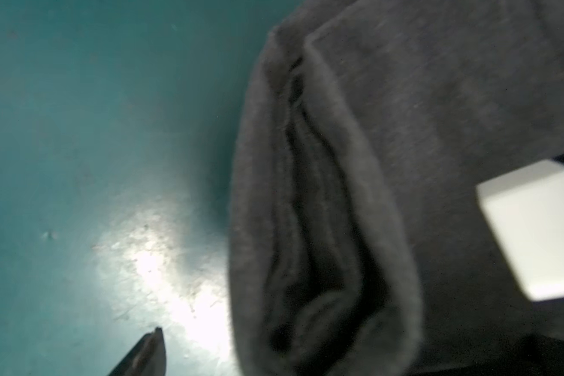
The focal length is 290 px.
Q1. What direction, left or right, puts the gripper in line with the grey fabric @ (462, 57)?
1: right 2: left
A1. 1

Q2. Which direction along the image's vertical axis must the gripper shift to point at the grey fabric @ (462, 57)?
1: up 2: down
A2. 1

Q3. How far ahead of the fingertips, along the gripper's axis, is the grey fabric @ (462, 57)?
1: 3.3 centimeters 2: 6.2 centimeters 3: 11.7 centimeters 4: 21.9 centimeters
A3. 2

